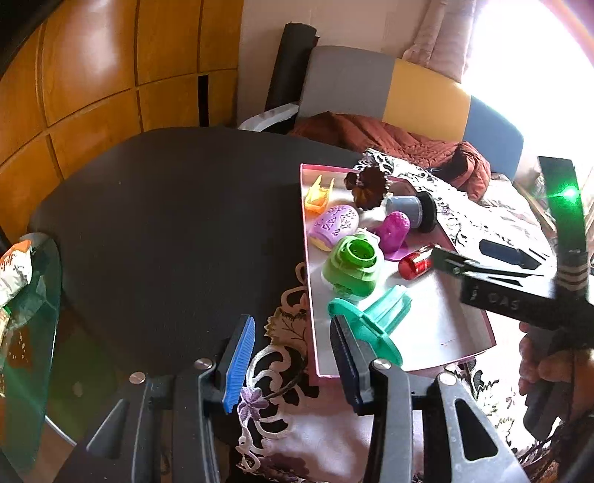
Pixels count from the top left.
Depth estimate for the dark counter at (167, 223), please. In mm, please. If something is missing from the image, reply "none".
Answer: 250
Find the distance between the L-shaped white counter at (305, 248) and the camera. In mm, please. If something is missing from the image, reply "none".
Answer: none
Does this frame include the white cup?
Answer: no
